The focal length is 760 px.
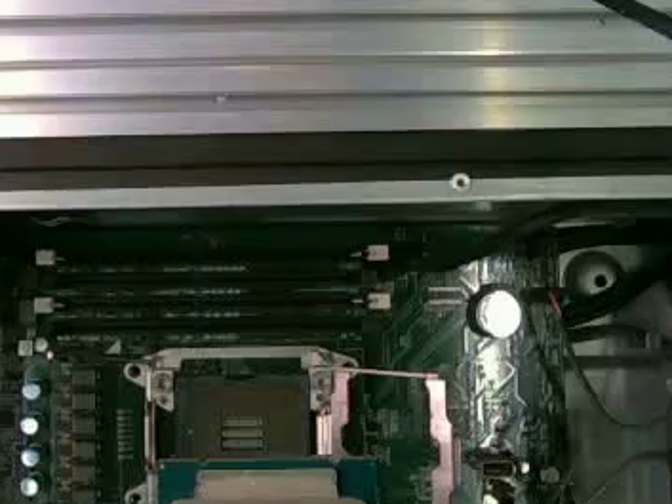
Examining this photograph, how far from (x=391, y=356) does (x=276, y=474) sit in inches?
7.60

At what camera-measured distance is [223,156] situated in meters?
0.189

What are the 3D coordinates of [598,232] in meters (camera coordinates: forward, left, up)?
(0.372, -0.122, 0.009)

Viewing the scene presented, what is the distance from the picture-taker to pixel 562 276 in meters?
0.372

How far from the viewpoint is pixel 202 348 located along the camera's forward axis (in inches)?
13.00

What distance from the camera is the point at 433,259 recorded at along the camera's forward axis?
1.133ft

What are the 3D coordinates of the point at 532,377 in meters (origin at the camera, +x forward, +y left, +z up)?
(0.348, -0.086, -0.056)

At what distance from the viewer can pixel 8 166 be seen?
0.183m

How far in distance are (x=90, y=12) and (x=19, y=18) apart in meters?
0.035

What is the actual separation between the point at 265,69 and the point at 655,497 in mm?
269

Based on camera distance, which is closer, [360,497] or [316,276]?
[360,497]

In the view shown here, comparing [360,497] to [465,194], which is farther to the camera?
[465,194]

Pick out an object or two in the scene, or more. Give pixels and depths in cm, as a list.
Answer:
- green board (488, 400): 34.5 cm

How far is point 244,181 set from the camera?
7.46 inches

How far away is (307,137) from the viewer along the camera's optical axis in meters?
0.191

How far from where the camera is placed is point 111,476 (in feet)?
1.058

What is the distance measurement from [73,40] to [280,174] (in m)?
0.214

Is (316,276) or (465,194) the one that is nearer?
(465,194)
